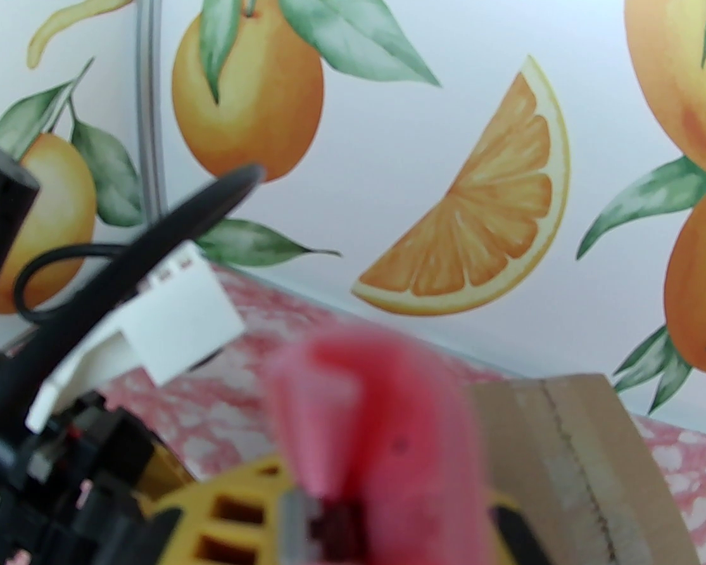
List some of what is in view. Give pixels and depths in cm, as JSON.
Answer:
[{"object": "box", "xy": [567, 462], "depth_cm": 19.0}]

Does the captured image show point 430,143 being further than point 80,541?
Yes

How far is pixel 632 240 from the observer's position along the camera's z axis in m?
0.372

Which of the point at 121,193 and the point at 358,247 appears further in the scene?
the point at 121,193

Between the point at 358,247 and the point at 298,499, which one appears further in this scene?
the point at 358,247

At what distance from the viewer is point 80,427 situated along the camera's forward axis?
125 mm

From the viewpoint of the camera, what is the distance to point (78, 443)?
11.7 centimetres

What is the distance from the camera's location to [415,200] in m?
0.475

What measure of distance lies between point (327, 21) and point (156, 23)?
1.020 feet

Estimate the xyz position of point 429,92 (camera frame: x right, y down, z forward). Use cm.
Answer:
(8.3, -19.9, 40.8)

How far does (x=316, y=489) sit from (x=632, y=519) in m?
0.200

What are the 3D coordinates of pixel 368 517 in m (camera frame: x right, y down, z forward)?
(0.003, 0.040, 0.064)

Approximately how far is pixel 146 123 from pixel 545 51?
58.8 centimetres

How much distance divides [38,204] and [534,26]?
67.3cm

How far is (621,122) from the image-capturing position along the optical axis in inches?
12.83

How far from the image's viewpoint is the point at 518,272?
0.455 metres

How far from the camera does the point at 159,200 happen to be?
2.213ft

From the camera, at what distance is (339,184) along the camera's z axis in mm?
512
